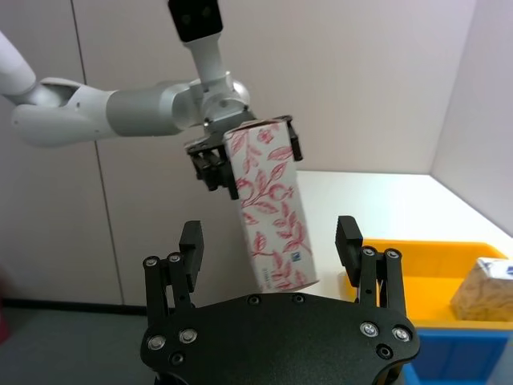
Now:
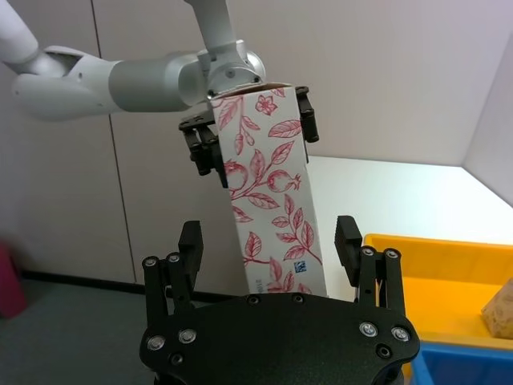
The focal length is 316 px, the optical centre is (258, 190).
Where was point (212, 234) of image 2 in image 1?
hidden
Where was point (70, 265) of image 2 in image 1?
[54, 289]
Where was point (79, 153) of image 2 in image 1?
[65, 176]
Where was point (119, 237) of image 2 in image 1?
[106, 257]
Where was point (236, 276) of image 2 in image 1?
[224, 290]
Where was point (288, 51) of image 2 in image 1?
[267, 74]
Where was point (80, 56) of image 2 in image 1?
[77, 87]
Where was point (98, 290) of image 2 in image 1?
[84, 314]
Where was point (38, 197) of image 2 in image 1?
[21, 222]
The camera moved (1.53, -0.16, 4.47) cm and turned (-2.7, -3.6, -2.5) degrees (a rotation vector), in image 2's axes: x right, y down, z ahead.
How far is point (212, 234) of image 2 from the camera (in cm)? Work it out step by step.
Match in image 1: hidden, so can't triangulate
Estimated depth ≈ 111.1 cm
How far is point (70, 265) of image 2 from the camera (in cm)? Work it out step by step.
Match in image 1: (54, 289)
Lens distortion: small
Without the rotation = (54, 289) rotated by (2.7, 3.6, 2.5) degrees = (80, 261)
Parallax in x = 80 − 70 = 10 px
Pixels from centre = 80 − 258 = -178 px
Depth = (focal length × move right − pixels from centre × move ahead) ÷ parallax = (316 × 1.53 − (-178) × 4.47) ÷ 10 = (483.48 − (-795.66)) ÷ 10 = 1279.14 ÷ 10 = 127.9 cm
